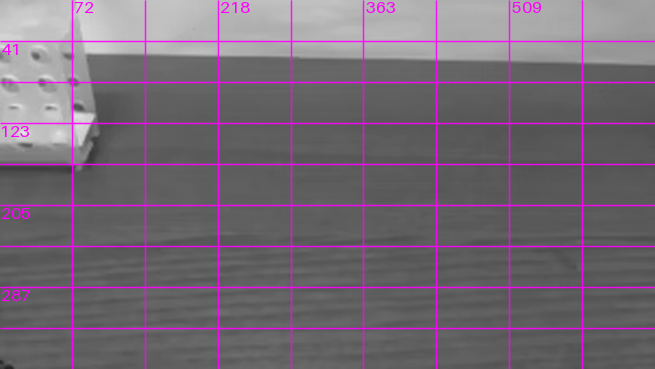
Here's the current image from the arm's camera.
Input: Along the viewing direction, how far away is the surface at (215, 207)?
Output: 17.3 inches
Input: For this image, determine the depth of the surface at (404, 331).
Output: 13.8 inches
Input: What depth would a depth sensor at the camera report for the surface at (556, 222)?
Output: 16.9 inches
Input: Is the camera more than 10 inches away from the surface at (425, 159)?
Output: Yes
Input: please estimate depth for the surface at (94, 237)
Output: 16.2 inches
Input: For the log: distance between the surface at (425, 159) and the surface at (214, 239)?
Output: 6.4 inches
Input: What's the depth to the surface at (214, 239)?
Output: 16.2 inches
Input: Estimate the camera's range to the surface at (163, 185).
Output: 18.0 inches
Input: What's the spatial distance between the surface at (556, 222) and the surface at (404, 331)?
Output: 5.4 inches
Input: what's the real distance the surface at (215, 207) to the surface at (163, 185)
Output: 1.7 inches
